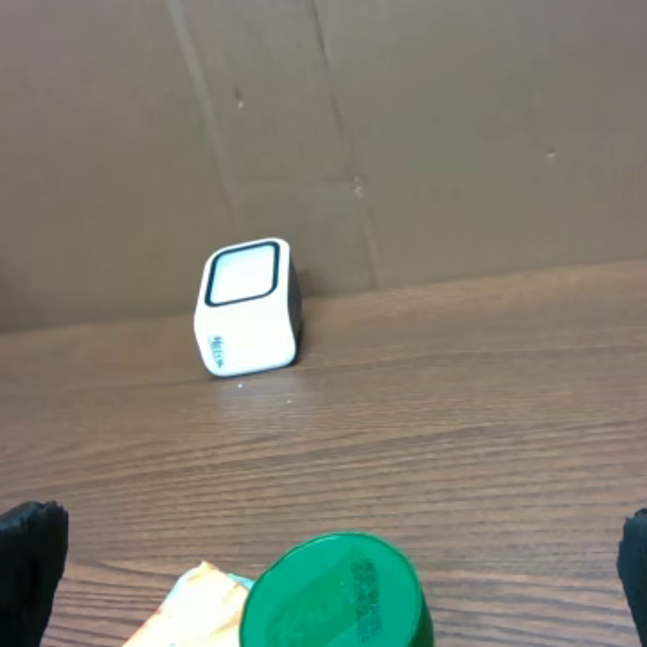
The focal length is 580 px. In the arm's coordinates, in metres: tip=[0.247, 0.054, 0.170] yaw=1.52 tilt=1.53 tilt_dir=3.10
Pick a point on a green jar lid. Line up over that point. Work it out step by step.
Green jar lid: at (336, 595)
Where the gripper would land: below the image
Error right in the image ≈ -0.027 m
Error up in the image ≈ 0.070 m
Image right, in the arm's axes = (cos(yaw), sin(yaw)) = (cos(1.52), sin(1.52)) = (0.051, 0.999)
Image up, in the arm's axes = (-sin(yaw), cos(yaw)) = (-0.999, 0.051)
Move = error right × image right + error up × image up = -0.027 × (0.051, 0.999) + 0.070 × (-0.999, 0.051) = (-0.071, -0.023) m
Goal = tip + move = (0.247, 0.054) + (-0.071, -0.023) = (0.176, 0.031) m
Distance to move = √((-0.071)² + (-0.023)²) = 0.075 m
Lined up before moving (within 0.02 m)? 0.075 ≥ 0.02, so no
